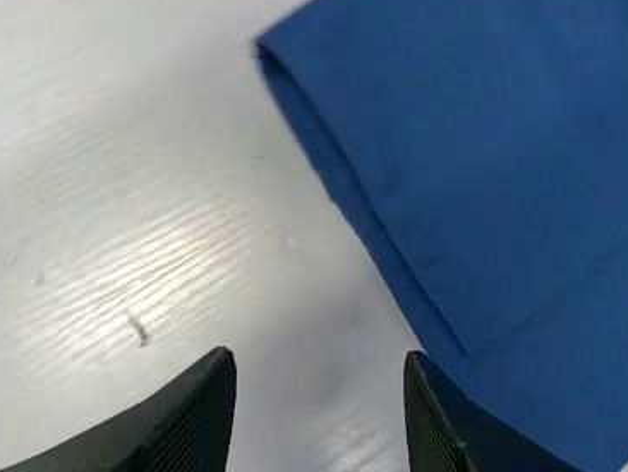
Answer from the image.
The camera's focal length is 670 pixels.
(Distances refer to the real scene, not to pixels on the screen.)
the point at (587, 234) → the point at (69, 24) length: 0.210 m.
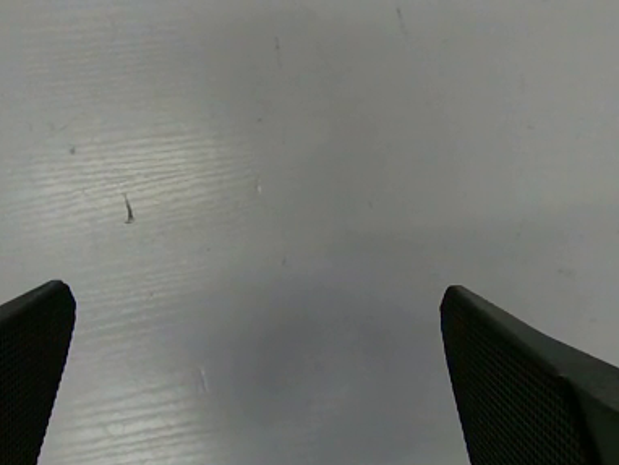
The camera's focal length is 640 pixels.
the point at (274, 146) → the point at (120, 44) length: 0.089 m.
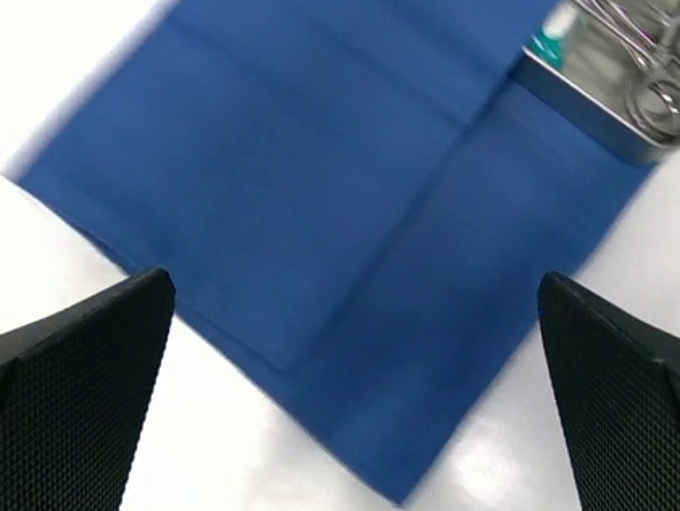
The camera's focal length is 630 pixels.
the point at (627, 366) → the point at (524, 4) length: 0.194 m.
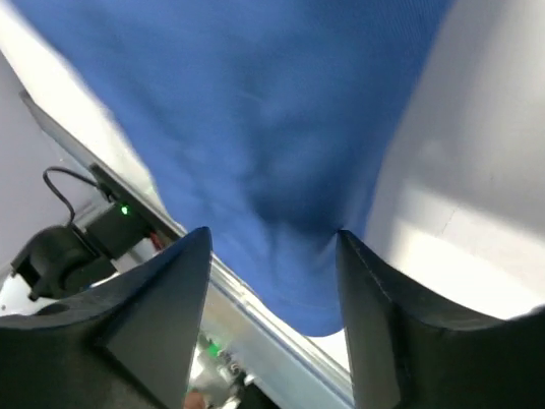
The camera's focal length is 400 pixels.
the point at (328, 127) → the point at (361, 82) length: 0.018 m.
